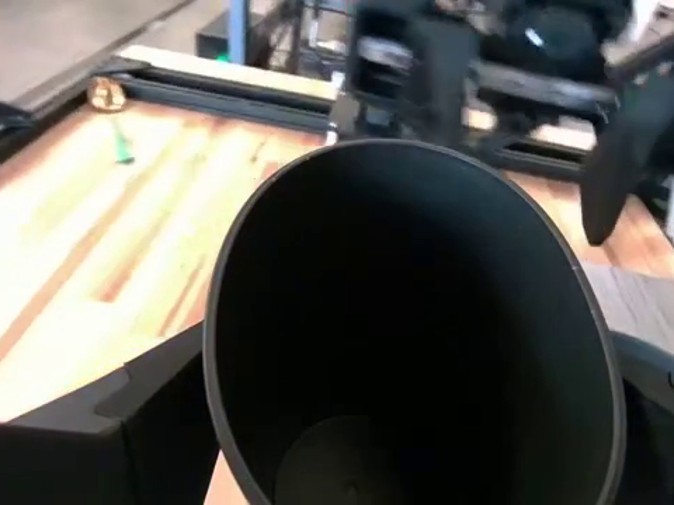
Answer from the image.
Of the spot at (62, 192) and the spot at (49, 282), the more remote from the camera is the spot at (62, 192).
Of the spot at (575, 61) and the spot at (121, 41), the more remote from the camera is the spot at (121, 41).
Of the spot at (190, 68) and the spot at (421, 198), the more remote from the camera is the spot at (190, 68).
